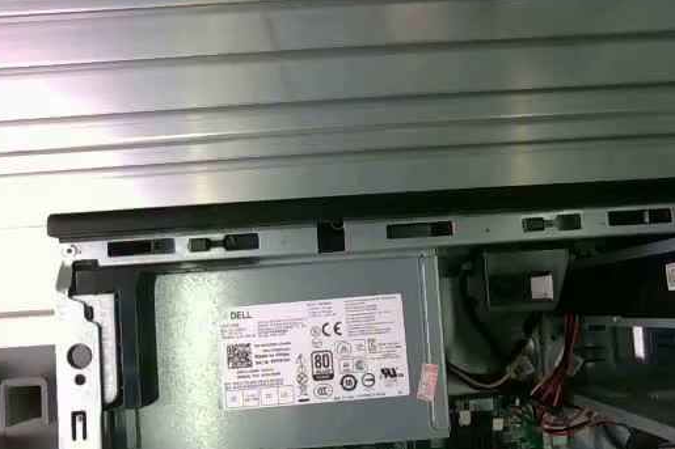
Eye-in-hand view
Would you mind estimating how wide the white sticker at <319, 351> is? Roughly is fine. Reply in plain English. About 4 centimetres across.
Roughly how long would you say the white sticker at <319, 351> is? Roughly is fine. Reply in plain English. Roughly 8 centimetres.
